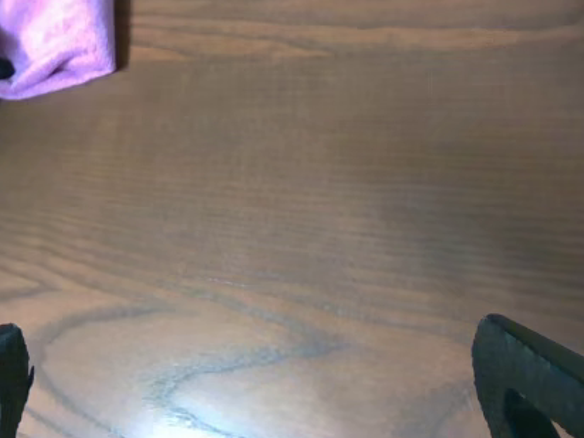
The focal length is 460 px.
With depth held fixed, what translation aligns the gripper with the purple cloth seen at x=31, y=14? Answer: 16.6 centimetres left, 4.6 centimetres up
The purple cloth — how far ahead of the fingertips along the approach axis? Answer: 31.2 centimetres
